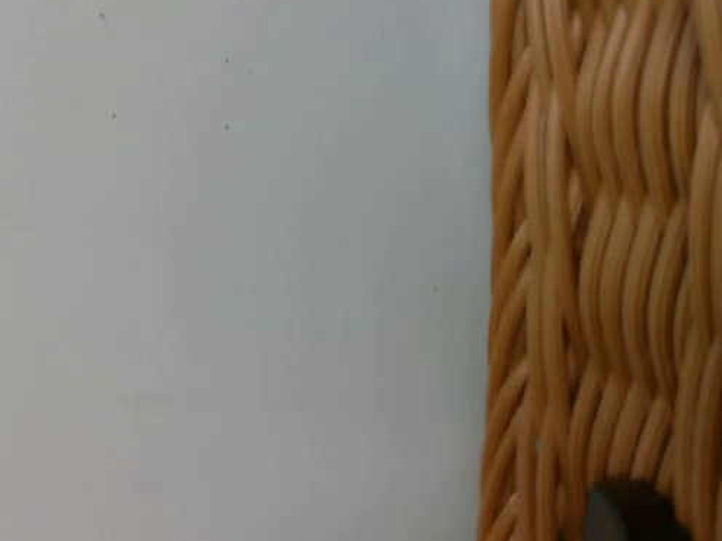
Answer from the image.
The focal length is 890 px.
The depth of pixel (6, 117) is 8 inches.
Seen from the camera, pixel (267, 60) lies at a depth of 9 inches.
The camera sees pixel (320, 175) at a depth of 9 inches.
